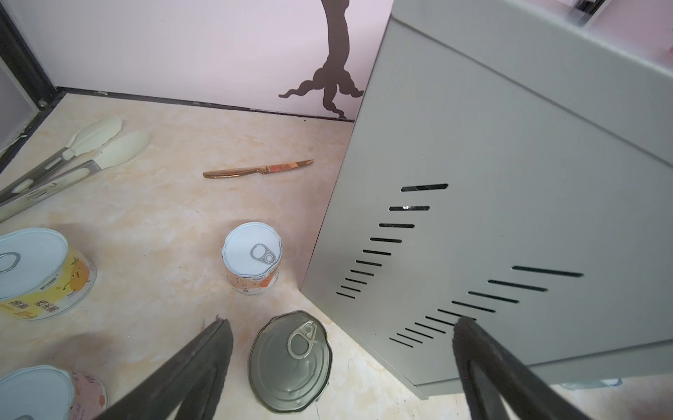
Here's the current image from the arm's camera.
Tell me how far into the scene the surface at 206,224 sits, measured from the camera. Report lengths in m. Answer in a sentence.
The distance from the camera to the surface at 206,224 is 0.38 meters.
Distance of the surface at 518,335 from camera < 0.09 meters?
Nope
What's the camera's distance to the surface at 484,183? Report lengths in m. Answer in a sentence.
In camera coordinates, the surface at 484,183 has a depth of 0.12 meters.
What depth would a depth sensor at the camera report for the surface at 478,80? Report lengths in m. Answer in a sentence.
The camera sees the surface at 478,80 at a depth of 0.10 meters.
please estimate depth for the surface at 336,399
Report lengths in m. Answer in a sentence.
In camera coordinates, the surface at 336,399 has a depth of 0.28 meters.
Estimate depth: the surface at 201,340. Report lengths in m. Answer in a sentence.
Relative to the camera, the surface at 201,340 sits at a depth of 0.08 meters.
From this vantage point, how far off is the surface at 422,398? Report lengths in m. Answer in a sentence.
Relative to the camera, the surface at 422,398 sits at a depth of 0.30 meters.
